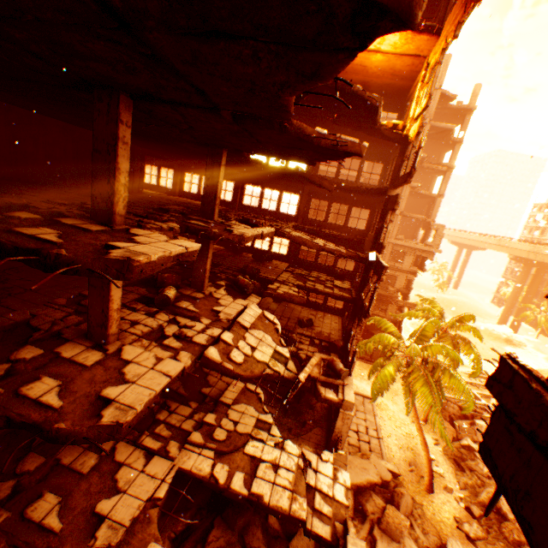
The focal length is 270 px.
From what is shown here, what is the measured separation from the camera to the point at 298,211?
19.8 meters

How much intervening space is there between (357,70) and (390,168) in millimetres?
5447

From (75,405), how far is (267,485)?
212 inches

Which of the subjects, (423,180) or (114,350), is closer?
(114,350)

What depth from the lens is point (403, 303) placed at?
1276 inches

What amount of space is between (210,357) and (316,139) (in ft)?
20.0

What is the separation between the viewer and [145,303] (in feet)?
31.6

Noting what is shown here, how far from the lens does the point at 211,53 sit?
302 cm

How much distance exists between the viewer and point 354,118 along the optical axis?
454 inches

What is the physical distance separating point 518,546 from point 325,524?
1827 centimetres

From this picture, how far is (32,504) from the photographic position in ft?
19.6

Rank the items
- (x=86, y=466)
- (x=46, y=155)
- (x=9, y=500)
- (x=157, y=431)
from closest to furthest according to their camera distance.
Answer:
(x=9, y=500)
(x=86, y=466)
(x=157, y=431)
(x=46, y=155)

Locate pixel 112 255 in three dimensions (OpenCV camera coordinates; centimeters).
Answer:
(-237, -27, 402)

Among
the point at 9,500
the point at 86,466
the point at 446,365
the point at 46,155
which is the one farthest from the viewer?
the point at 446,365

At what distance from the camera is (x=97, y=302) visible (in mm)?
6582

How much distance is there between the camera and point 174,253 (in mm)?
5020

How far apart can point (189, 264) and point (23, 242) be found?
1126 centimetres

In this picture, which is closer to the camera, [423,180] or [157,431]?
[157,431]

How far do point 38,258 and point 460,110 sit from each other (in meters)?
40.1

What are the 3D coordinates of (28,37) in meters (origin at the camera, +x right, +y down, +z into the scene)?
(-3.43, -3.31, 3.83)

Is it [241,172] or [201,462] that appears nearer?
[201,462]

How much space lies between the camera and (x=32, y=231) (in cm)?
434

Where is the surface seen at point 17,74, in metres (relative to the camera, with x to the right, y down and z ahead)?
(-5.28, -4.12, 5.64)
